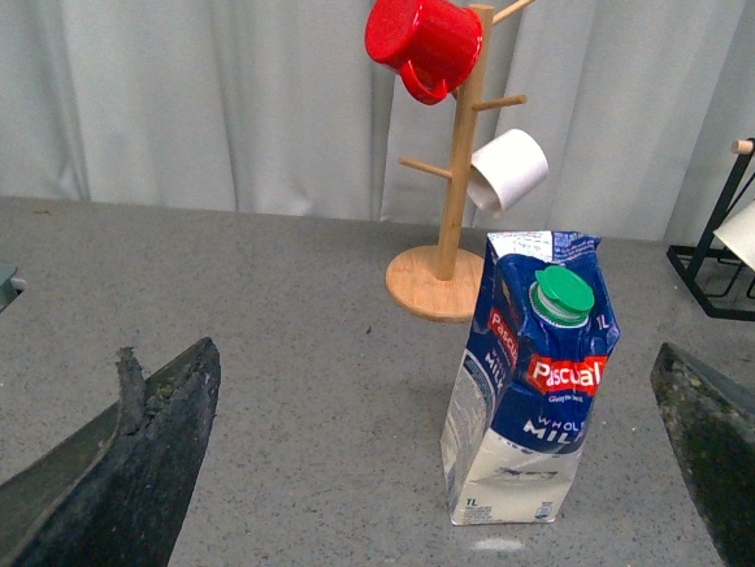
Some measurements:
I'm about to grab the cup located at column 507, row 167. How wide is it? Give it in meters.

Approximately 0.062 m.

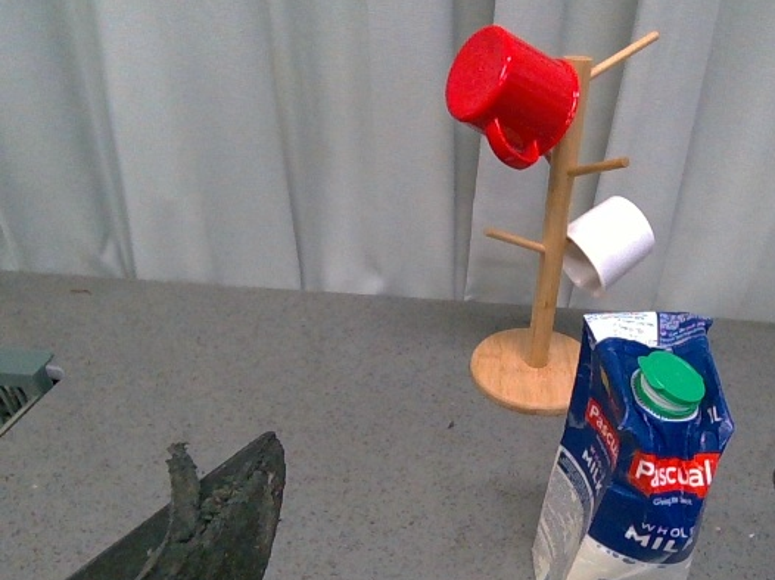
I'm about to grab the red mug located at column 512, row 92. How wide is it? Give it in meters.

Approximately 0.092 m.

